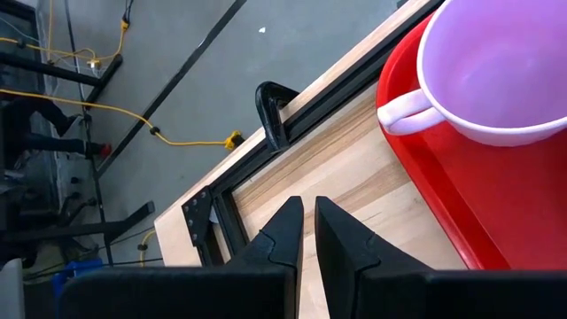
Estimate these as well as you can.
So how far away from us is the black clamp @ x=275, y=96 in this picture? (Unit: metres) Just the number.
=> 0.319
What's the left-right and up-down distance between where the gripper is pointing and the mug @ x=493, y=51? (Unit: metres) Just the number. Positive means right and up.
=> [0.135, 0.060]
Hey, is the hand aimed at the black clamp @ x=275, y=96 to within about 0.01 m? Reply YES or NO.
=> NO.
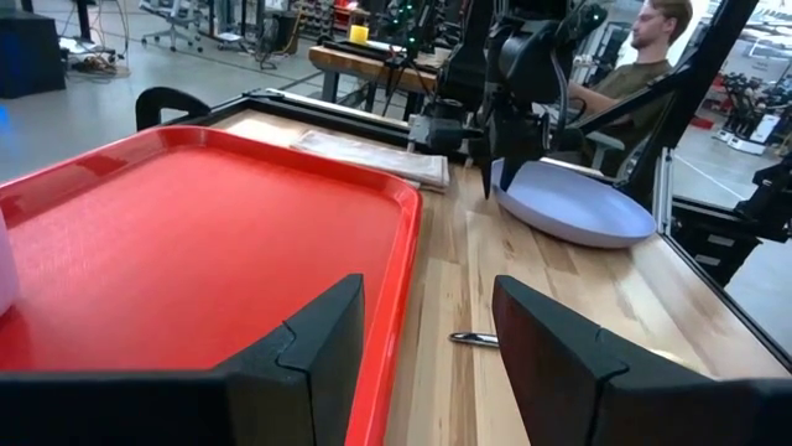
So how far away from us is the tray @ x=193, y=228 in this picture? (Unit: metres) Just the number.
=> 0.380
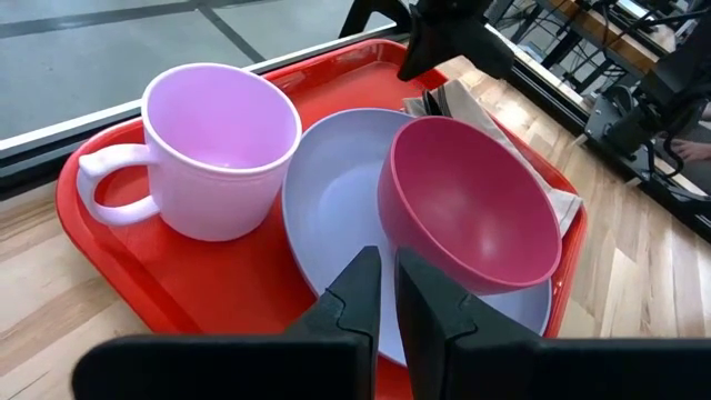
So how far away from us is the mug @ x=220, y=117 in this picture? (Unit: metres) Just the number.
=> 0.248
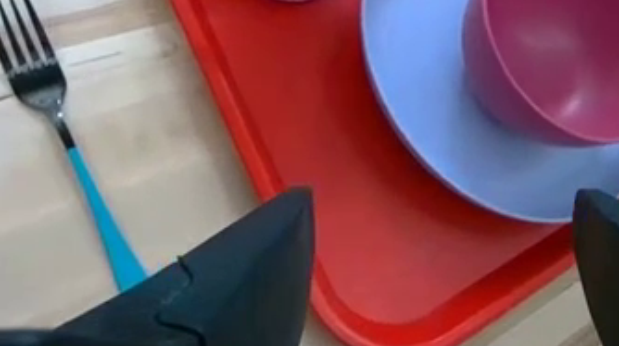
So how far away from us is the blue-handled fork @ x=30, y=65 in this picture? (Unit: metres) Just the number.
=> 0.323
